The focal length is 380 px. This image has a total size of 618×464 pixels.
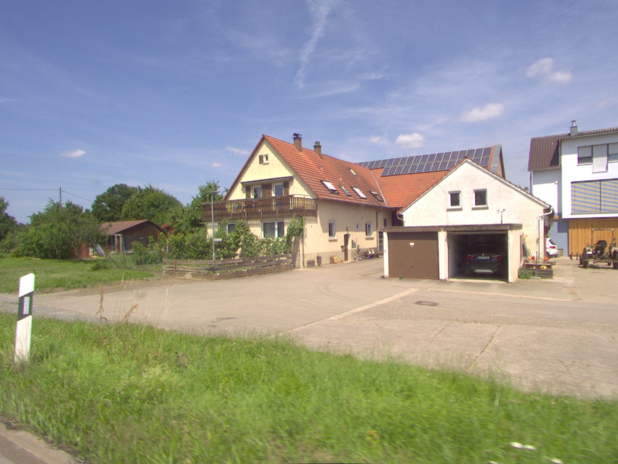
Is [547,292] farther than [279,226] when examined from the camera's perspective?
No

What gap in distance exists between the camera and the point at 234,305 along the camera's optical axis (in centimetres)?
1171

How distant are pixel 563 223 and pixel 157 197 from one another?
62032mm

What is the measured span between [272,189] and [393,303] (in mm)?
17978

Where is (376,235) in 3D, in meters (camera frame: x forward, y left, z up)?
(34.71, -6.26, -0.28)

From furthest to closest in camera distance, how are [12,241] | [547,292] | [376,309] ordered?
1. [12,241]
2. [547,292]
3. [376,309]

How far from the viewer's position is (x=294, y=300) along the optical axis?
41.5 ft

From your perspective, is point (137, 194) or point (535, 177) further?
point (137, 194)

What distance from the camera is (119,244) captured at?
49.8m

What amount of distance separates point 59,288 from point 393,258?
577 inches

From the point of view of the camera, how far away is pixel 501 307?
1146 cm

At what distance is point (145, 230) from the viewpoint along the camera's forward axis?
180 feet

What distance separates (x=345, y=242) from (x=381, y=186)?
10740 mm

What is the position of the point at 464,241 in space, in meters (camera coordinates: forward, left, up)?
(20.93, -8.75, -0.50)

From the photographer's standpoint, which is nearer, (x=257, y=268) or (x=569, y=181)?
(x=257, y=268)

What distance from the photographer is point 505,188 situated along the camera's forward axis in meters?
21.2

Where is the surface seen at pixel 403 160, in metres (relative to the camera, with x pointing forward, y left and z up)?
(42.07, -10.57, 7.65)

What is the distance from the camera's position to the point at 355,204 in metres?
31.3

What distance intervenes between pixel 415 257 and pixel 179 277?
12.1 meters

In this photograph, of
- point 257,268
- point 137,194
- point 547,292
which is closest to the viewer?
point 547,292

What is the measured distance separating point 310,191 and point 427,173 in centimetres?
1749

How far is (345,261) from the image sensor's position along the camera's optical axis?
30.1 meters

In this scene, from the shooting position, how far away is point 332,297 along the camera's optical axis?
13367 millimetres
